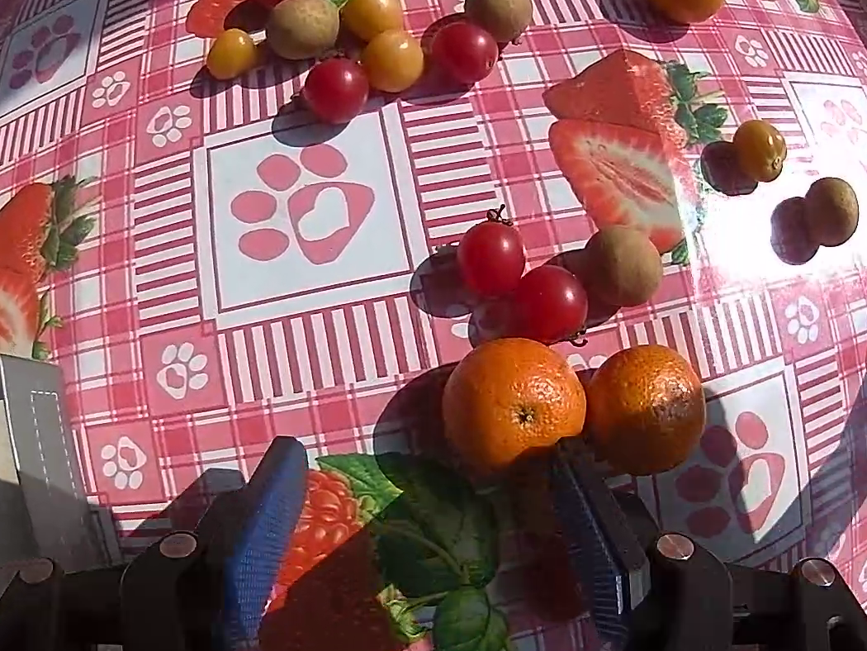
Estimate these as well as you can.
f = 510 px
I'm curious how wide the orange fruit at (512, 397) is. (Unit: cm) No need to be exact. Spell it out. four centimetres
